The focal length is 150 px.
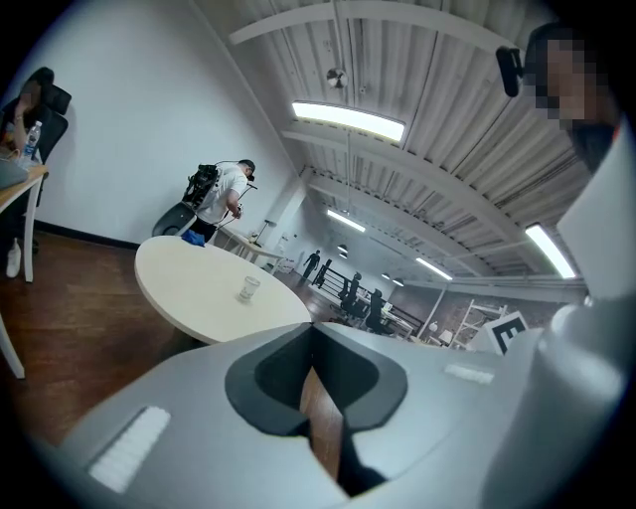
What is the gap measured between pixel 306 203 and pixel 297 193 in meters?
1.54

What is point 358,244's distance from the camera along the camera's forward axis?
4.85 m

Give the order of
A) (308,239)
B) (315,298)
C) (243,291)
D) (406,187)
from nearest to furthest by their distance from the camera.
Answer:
1. (243,291)
2. (406,187)
3. (315,298)
4. (308,239)

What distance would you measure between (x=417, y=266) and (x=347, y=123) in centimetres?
469.2

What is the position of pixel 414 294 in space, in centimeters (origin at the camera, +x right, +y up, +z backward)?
(348.3, -142.0, -445.2)

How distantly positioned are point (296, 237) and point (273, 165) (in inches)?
101.40

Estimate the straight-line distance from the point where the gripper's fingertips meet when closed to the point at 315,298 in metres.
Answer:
4.20

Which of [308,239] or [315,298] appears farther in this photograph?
[308,239]

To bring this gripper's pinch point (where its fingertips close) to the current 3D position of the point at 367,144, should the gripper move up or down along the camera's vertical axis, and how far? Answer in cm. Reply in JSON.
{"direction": "up", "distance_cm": 154.3}

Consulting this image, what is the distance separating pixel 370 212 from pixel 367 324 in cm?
242.7

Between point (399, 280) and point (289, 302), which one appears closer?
point (289, 302)

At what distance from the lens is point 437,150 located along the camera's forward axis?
1.28m

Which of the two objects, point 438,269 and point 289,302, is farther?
point 438,269

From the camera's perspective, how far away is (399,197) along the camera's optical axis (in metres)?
2.59

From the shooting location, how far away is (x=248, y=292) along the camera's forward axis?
598 mm

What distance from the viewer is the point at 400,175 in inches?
81.28

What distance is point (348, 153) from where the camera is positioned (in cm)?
178.0

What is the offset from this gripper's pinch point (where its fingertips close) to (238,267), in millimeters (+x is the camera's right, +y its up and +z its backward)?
(-510, -44, -830)

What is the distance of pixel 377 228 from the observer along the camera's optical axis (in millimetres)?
4513

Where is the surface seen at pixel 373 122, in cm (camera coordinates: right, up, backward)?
(52.2, 113.5, -100.3)

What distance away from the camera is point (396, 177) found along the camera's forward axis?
2.17 meters

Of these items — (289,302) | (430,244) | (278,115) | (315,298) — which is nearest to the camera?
(289,302)

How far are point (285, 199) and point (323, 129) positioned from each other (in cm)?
170.3

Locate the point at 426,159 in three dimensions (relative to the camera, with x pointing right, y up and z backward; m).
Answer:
(1.506, 1.244, -1.506)

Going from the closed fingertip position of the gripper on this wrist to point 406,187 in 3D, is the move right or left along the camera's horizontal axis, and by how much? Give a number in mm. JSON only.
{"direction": "right", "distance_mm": 1623}

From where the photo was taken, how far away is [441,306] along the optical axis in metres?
3.66

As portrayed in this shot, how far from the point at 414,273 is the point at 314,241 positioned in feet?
11.67
